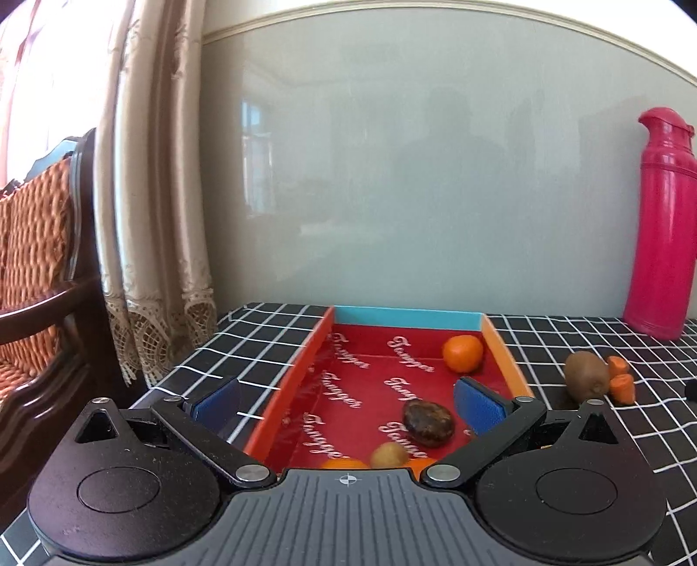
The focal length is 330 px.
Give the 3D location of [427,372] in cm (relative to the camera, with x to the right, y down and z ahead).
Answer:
(8.6, 7.8, 34.0)

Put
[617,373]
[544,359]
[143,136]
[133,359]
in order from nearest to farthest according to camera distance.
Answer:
[617,373] < [544,359] < [143,136] < [133,359]

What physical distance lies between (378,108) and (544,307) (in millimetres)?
453

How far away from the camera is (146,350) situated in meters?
0.50

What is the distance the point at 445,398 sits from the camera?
0.29 metres

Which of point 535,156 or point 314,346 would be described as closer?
point 314,346

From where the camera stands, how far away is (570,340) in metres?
0.40

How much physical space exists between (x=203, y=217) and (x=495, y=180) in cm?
51.5

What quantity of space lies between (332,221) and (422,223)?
0.15m

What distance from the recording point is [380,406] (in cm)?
28.6

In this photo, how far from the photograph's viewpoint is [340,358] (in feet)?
1.21

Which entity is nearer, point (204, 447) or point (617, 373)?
point (204, 447)

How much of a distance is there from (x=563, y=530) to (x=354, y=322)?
33.4 centimetres

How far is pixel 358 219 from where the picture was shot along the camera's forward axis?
54.1 cm

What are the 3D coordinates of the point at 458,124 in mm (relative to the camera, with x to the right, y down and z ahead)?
(182, -289, 458)

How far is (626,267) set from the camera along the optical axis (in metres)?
0.45

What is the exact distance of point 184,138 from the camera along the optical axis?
1.528ft
